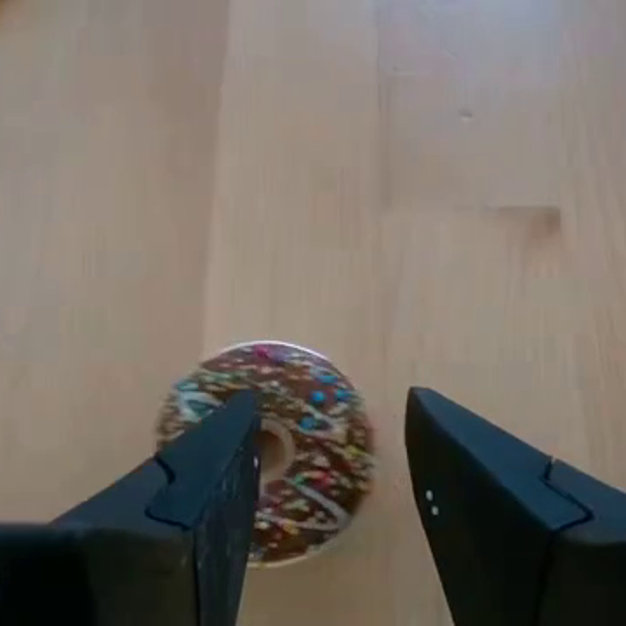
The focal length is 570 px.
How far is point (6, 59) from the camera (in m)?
0.187
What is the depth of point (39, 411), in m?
0.147
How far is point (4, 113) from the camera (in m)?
0.180
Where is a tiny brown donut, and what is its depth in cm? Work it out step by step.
Pixel: (313, 442)
Opposite edges: (211, 358), (343, 528)
Apparent span = sqrt((343 - 211)^2 + (528 - 358)^2) = 215 px
Actual span ≈ 4.8 cm
Depth = focal length * actual span / apparent span = 570 * 4.8 / 215 = 12.7 cm
